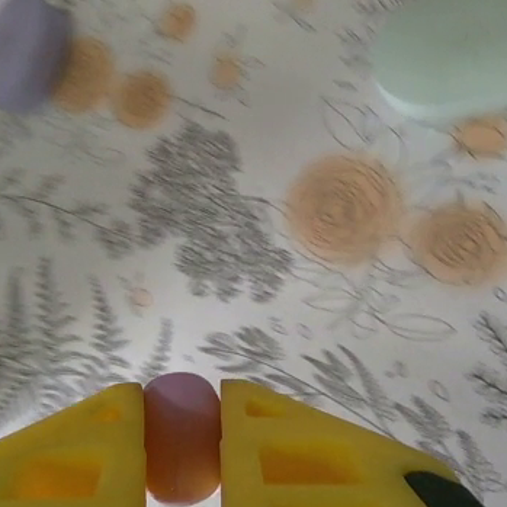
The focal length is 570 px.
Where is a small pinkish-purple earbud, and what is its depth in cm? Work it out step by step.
Location: (180, 437)
Opposite edges: (181, 372), (186, 504)
Size in pixels = √((186 − 181)² + (504 − 372)²) = 132 px
Real size ≈ 2.0 cm
Depth = focal length × real size / size in pixels = 570 × 2.0 / 132 = 8.6 cm
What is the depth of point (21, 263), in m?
0.28
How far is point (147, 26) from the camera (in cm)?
27.1
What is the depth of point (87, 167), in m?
0.27
